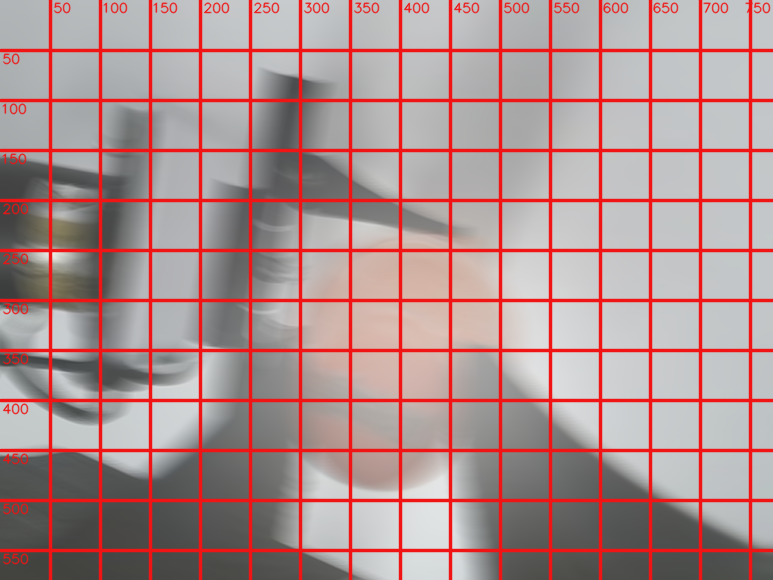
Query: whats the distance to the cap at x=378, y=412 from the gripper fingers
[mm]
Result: 18
